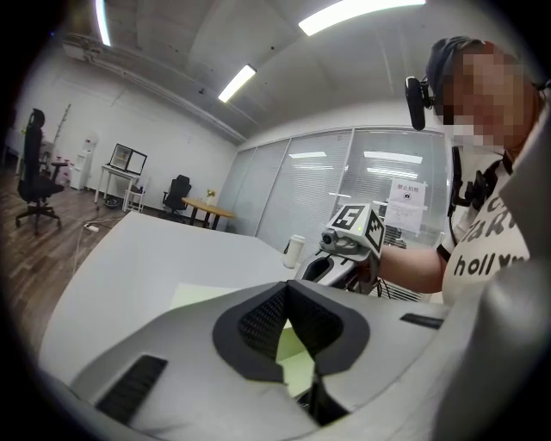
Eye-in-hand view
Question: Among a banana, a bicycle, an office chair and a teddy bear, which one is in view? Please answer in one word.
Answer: Chair

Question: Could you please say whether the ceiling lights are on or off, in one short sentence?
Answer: The ceiling lights are on.

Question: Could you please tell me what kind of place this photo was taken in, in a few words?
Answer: An office-like indoor room

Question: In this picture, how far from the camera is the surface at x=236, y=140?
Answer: 3.48 m

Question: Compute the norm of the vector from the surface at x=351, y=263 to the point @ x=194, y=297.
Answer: 0.29 m

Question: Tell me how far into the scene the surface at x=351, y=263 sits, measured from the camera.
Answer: 0.16 m

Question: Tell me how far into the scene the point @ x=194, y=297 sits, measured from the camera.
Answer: 0.20 m

